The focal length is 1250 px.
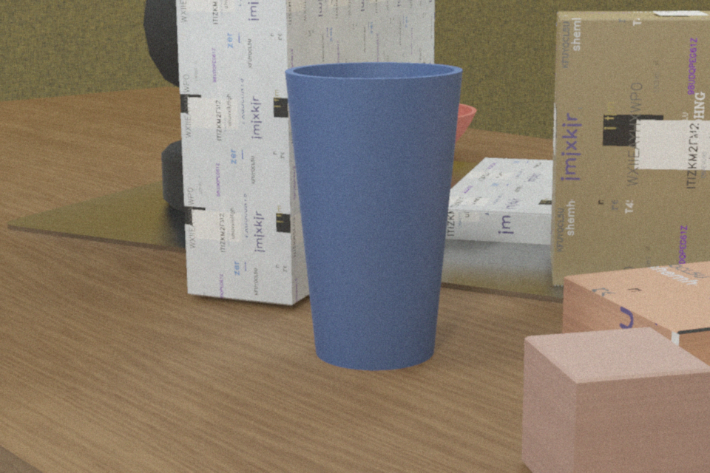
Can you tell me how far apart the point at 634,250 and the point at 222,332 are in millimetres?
192

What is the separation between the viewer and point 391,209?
1.491ft

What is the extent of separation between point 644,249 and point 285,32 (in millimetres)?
191

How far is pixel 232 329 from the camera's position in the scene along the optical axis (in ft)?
1.73

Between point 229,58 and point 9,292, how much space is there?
0.16m

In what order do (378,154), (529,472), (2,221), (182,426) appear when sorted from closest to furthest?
(529,472) → (182,426) → (378,154) → (2,221)

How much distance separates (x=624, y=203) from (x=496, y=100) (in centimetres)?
306.0

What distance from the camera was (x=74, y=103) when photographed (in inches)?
51.70

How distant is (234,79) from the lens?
0.54m

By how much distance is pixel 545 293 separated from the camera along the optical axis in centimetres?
56.8

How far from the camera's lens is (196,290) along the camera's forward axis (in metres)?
0.57

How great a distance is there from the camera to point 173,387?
457mm

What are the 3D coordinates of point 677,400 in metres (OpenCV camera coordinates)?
(0.090, 0.046, 0.347)

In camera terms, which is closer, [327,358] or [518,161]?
[327,358]

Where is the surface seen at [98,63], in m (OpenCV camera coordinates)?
(-0.648, -0.438, 3.156)

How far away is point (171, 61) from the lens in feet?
2.47

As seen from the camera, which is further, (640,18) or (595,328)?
(640,18)
